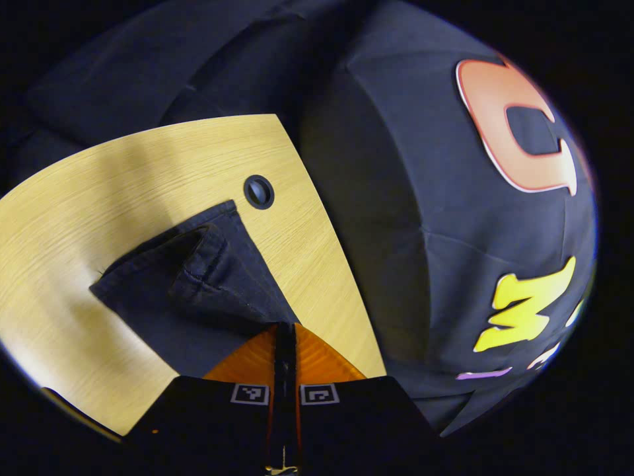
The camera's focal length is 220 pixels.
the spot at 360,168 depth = 13.5 in
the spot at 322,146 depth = 13.9 in
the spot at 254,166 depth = 11.5 in
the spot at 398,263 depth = 16.0 in
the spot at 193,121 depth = 8.2 in
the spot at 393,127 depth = 10.8 in
